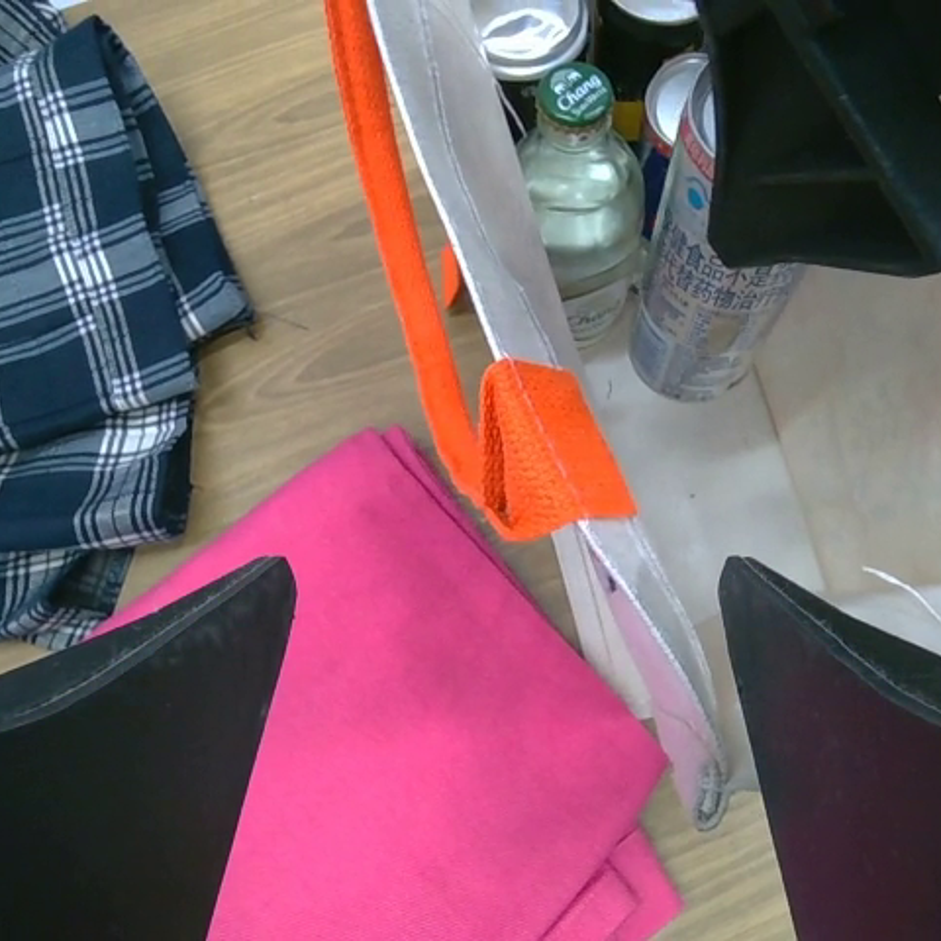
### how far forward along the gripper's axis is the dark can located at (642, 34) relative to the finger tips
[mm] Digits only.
257

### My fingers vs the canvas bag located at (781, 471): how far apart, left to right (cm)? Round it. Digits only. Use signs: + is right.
+14

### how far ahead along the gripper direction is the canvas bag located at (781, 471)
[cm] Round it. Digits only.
18

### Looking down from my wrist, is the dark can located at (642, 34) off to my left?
no

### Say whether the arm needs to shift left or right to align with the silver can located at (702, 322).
right

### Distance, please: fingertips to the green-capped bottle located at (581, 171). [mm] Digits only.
199

